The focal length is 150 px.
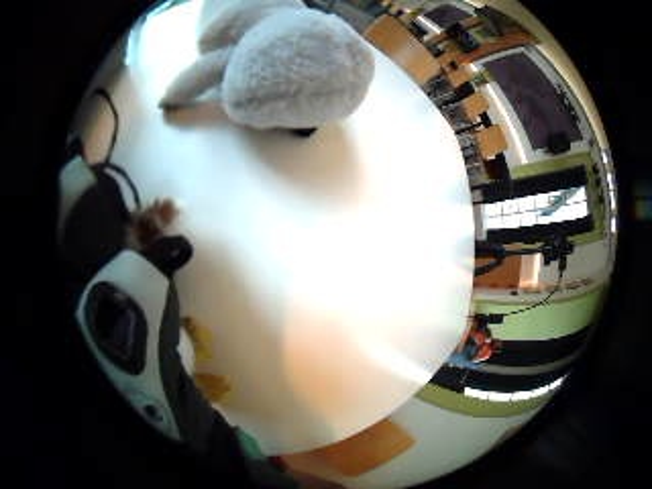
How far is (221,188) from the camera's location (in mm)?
77

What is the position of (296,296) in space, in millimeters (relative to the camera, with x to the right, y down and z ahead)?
(-22, 39, 94)

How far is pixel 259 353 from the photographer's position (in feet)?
0.240

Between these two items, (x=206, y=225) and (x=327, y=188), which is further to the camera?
(x=327, y=188)

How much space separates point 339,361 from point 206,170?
163 millimetres

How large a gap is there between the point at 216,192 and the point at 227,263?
0.139ft

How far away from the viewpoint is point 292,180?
0.099 meters

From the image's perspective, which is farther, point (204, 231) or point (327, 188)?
point (327, 188)

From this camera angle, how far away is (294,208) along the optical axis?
0.098m

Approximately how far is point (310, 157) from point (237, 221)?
0.068 m

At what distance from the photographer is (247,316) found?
7.6 centimetres

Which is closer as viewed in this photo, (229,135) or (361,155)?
(229,135)

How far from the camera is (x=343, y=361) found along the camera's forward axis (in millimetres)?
99

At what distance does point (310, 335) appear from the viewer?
0.309ft

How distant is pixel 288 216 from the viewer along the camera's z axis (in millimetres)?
96

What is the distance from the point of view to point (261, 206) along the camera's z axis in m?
0.089

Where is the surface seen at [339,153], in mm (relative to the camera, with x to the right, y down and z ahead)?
(7, -67, 117)

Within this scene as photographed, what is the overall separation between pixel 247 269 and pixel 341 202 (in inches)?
3.14

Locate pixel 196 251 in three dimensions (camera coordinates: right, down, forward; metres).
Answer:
(-0.074, 0.009, 0.067)

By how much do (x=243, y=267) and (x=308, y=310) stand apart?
5.0 cm

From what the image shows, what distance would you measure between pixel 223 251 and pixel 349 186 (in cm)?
10.0
